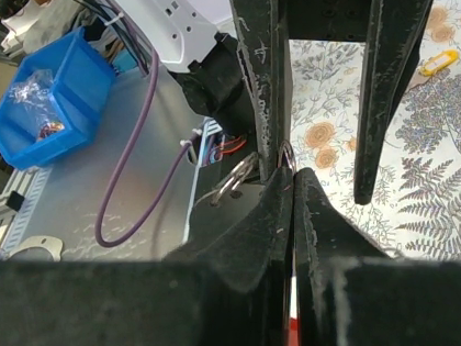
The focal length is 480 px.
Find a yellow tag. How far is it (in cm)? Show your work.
Location: (446, 58)
Endpoints: (420, 73), (457, 51)
Size in the image = sqrt((457 - 420)^2 + (73 - 51)^2) = 43 px
Physical size ≈ 5.1 cm
Distance = focal length * physical size / size in the image = 480 * 5.1 / 43 = 56.9 cm
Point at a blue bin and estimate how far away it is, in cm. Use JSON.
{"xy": [85, 75], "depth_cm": 87.8}
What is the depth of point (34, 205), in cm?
79.2
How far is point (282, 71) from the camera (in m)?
0.167
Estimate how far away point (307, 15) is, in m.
0.198
